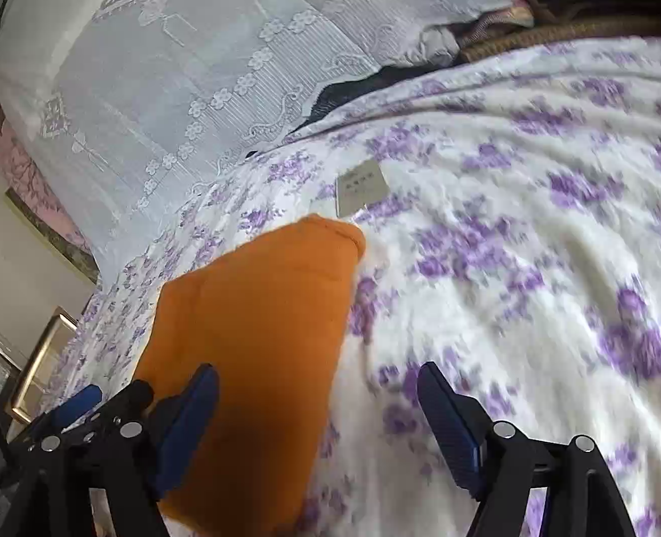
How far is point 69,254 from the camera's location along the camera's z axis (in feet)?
4.102

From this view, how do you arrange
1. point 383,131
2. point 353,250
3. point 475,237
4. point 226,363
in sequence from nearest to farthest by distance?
point 226,363 → point 475,237 → point 353,250 → point 383,131

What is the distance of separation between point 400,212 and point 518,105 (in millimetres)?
158

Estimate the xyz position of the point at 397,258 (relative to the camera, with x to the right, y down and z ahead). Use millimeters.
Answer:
(44, -7, 203)

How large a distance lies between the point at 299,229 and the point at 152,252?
2.053ft

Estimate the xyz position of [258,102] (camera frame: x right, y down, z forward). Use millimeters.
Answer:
(-141, -339, 552)

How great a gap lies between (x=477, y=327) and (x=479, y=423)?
0.228 feet

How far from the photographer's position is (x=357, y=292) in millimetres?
200

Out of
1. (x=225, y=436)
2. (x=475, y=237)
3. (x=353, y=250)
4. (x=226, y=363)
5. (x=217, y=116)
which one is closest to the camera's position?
(x=225, y=436)

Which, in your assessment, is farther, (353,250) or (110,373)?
(110,373)

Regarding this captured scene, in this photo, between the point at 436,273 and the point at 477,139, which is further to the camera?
the point at 477,139

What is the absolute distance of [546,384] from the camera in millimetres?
97

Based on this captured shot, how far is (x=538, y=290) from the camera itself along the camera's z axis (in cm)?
12.7

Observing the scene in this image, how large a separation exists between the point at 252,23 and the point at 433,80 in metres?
0.380

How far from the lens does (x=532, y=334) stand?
0.379 feet

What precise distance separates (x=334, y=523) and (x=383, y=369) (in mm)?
81

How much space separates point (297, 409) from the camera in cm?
13.4

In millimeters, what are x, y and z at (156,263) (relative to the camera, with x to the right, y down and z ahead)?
(-366, -15, 584)

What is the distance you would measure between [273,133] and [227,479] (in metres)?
0.626

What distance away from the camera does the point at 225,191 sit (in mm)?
492

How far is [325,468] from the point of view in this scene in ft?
0.413

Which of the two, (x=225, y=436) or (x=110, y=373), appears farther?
(x=110, y=373)

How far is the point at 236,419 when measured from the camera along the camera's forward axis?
5.00 inches
